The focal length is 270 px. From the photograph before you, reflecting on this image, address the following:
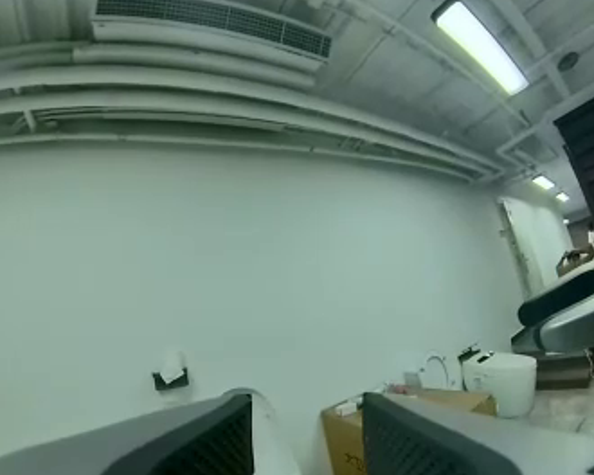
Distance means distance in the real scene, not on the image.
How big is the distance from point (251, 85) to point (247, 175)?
0.608m

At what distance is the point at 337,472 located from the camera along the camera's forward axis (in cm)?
131.0

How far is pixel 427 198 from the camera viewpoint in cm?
286.2

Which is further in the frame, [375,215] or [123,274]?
[375,215]

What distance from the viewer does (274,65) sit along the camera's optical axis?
5.112 ft

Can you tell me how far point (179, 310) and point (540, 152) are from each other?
514.6 centimetres

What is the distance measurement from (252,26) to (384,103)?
1564 millimetres

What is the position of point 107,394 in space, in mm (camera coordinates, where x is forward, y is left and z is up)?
(1071, 961, -762)

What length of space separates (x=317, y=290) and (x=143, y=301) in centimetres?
108.1

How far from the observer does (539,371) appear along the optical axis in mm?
2110

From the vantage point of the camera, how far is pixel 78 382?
103.0 centimetres

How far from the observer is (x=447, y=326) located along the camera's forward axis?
7.530ft

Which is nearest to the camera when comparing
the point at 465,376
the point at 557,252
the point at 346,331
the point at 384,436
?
the point at 384,436

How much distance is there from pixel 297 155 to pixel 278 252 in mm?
880

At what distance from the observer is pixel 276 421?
118.7 centimetres

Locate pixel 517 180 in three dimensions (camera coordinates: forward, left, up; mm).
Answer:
(4019, -3915, 1102)

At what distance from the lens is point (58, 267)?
1177 millimetres

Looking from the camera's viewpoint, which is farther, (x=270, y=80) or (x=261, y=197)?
(x=261, y=197)

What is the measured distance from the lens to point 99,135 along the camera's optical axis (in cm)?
143.6

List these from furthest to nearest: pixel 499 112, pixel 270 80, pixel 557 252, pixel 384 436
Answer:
pixel 557 252
pixel 499 112
pixel 270 80
pixel 384 436

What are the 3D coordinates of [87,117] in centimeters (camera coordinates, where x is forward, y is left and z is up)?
(144.6, 133.1, 78.6)

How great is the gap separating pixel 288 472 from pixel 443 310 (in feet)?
6.593

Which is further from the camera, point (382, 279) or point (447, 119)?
point (447, 119)
